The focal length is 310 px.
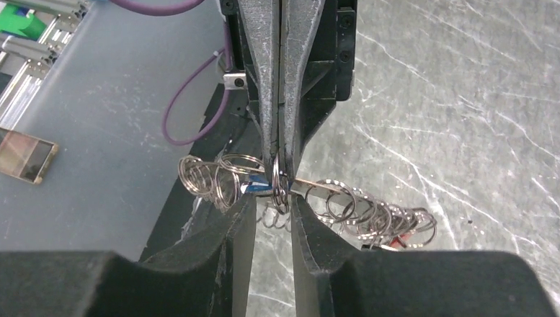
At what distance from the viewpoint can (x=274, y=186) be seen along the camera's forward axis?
13.7cm

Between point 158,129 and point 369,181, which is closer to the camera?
point 369,181

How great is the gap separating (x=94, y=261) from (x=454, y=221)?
463 mm

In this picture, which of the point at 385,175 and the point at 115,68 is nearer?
the point at 385,175

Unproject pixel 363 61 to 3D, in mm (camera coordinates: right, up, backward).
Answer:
(139, 161, -518)

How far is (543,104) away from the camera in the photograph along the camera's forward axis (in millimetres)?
441

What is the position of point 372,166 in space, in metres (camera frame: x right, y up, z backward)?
(0.136, -0.012, -0.459)

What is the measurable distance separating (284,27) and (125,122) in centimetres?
51.3

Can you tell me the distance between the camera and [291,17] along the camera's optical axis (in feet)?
0.44

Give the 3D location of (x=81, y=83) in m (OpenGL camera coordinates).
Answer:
(-0.392, 0.147, -0.619)

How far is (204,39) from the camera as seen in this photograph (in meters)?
0.59

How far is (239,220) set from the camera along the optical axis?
105mm

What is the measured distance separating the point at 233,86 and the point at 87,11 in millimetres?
683

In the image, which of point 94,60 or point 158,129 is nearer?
point 158,129

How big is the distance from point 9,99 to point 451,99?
2.743 ft

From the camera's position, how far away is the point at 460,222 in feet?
1.35

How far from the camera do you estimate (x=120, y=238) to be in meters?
0.49

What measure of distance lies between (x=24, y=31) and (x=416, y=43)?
803 mm

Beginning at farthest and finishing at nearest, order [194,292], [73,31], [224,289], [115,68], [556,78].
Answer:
[73,31] > [115,68] > [556,78] > [224,289] > [194,292]

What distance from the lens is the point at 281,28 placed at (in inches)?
5.38

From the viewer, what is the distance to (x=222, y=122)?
20.69 inches

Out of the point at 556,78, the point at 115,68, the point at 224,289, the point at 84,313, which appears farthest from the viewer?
the point at 115,68

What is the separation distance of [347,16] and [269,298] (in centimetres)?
37.8
